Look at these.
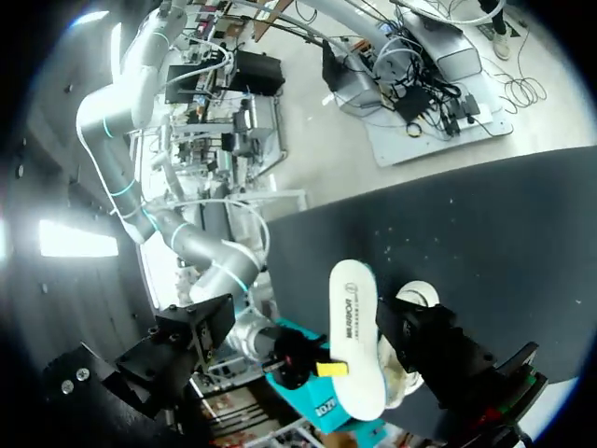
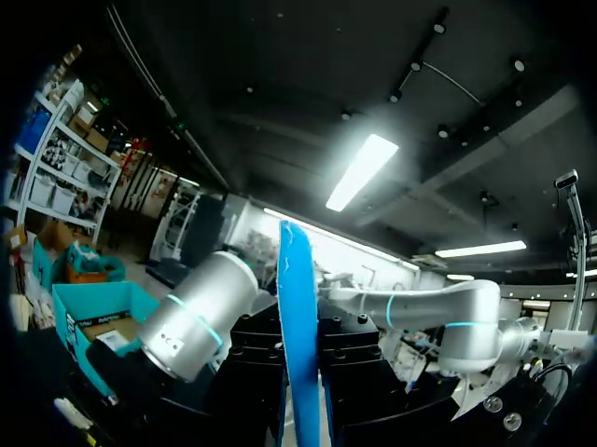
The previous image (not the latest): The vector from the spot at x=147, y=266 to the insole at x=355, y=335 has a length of 5.44 meters.
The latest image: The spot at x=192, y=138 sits 2.83 meters from the camera.
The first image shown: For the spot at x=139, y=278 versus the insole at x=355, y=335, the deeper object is the spot at x=139, y=278.
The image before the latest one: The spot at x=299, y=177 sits 1.71 meters from the camera.
